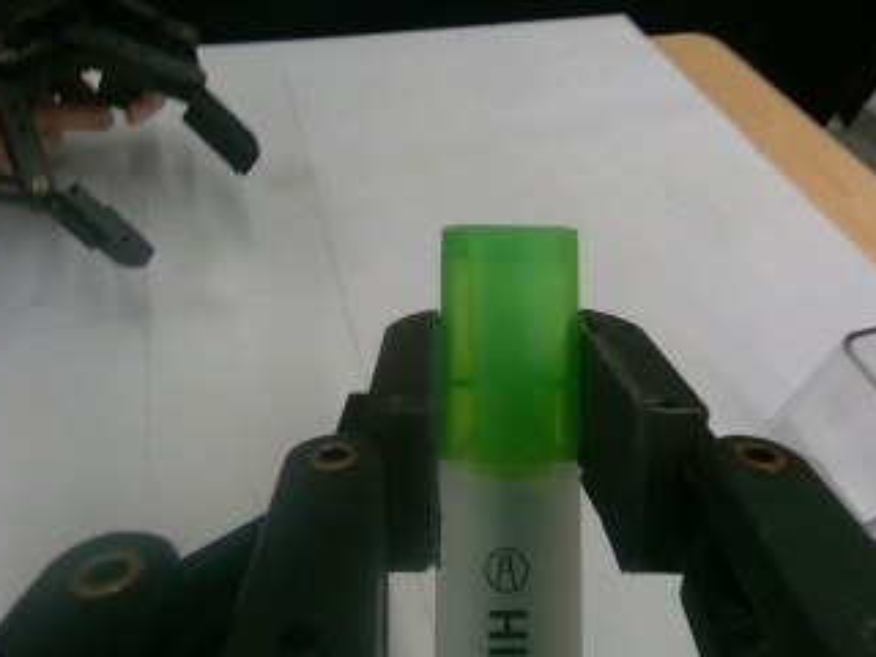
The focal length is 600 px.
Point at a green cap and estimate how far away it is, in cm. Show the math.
Location: (507, 264)
Opposite edges: (442, 350), (576, 350)
Apparent span = 576 − 442 = 134 px
Real span ≈ 2.2 cm
Depth = focal length × real span ÷ apparent span = 600 × 2.2 ÷ 134 = 9.9 cm
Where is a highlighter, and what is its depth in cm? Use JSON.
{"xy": [507, 469], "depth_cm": 9.4}
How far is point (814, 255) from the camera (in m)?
0.345
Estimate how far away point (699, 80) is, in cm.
49.8
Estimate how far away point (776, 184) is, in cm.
38.6
